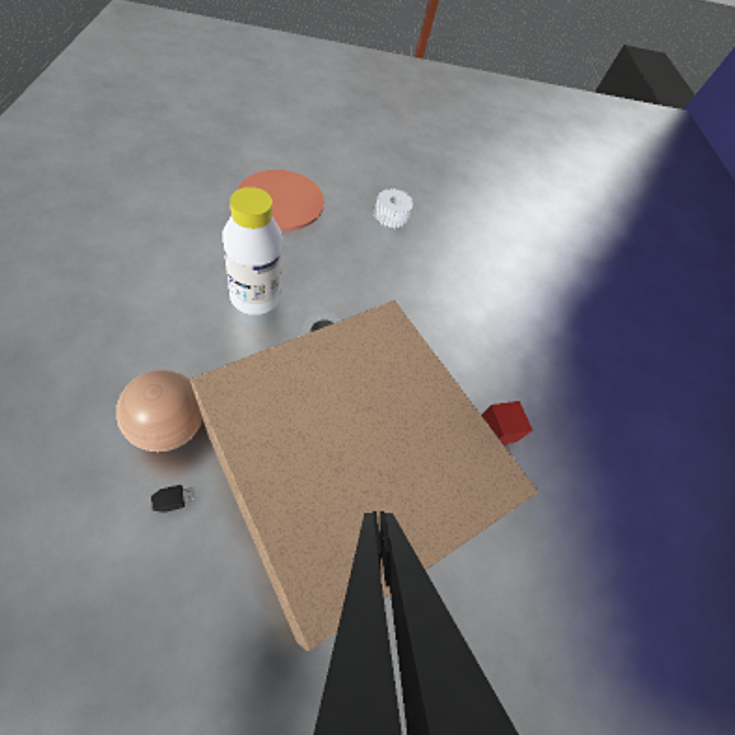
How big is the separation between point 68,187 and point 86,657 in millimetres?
417

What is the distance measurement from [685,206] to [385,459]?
61.4 centimetres

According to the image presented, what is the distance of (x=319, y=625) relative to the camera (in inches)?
7.66

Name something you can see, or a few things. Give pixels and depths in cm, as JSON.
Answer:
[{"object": "box", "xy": [351, 456], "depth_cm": 23.6}, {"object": "plug", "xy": [170, 499], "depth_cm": 28.3}, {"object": "block", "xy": [508, 422], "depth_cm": 34.5}, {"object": "ball", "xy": [159, 411], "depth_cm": 26.4}, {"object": "gear", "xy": [394, 208], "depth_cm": 45.5}, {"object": "bottle", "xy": [252, 252], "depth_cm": 31.4}]

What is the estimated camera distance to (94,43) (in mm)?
546

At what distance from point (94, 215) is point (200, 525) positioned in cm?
32.3

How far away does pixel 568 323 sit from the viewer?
447mm

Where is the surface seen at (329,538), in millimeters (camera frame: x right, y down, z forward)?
(-20, 83, 213)

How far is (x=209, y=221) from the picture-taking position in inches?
16.69

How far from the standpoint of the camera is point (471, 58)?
7.774 ft

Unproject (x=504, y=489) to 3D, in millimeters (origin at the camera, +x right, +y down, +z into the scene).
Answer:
(74, 67, 244)

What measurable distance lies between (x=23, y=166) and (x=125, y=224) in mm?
139

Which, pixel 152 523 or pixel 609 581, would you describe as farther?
pixel 609 581

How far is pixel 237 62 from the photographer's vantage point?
1.923 ft

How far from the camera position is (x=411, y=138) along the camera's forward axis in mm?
565

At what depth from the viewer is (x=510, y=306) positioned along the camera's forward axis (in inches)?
17.46
